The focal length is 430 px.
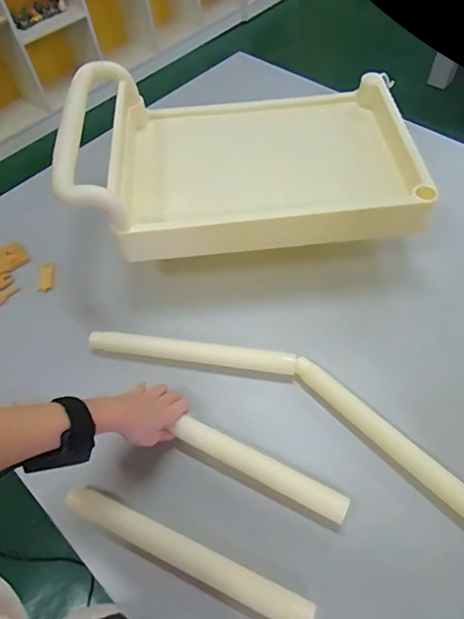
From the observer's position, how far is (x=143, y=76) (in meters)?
2.517

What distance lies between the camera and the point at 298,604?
448mm

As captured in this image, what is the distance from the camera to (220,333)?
2.432 ft

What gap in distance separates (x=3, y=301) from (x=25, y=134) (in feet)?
6.570

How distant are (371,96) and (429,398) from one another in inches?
20.86

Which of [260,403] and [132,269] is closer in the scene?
[260,403]

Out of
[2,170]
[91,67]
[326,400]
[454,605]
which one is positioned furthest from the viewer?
[2,170]

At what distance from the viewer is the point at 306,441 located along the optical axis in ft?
1.936

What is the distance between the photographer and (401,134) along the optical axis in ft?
2.363

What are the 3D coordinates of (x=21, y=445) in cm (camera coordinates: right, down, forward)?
(-19.0, 12.3, 38.5)

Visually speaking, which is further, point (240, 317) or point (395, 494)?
point (240, 317)

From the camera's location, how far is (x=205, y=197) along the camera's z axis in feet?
2.354

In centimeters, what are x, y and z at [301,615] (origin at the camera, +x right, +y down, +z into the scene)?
(7.3, 31.8, 44.4)

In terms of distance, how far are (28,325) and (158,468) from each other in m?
0.340

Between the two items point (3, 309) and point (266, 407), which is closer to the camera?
point (266, 407)

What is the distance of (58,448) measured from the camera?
417 millimetres

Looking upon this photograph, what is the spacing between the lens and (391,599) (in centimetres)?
47.0

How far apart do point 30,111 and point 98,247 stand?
2023mm

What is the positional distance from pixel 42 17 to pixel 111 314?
2.162 metres

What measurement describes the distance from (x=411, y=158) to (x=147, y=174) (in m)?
0.434

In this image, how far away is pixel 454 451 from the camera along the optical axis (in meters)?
0.582

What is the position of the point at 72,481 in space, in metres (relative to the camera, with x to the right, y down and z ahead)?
(-0.201, 0.217, 0.539)

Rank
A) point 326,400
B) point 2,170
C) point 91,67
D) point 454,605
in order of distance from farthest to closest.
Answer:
point 2,170 > point 91,67 > point 326,400 > point 454,605
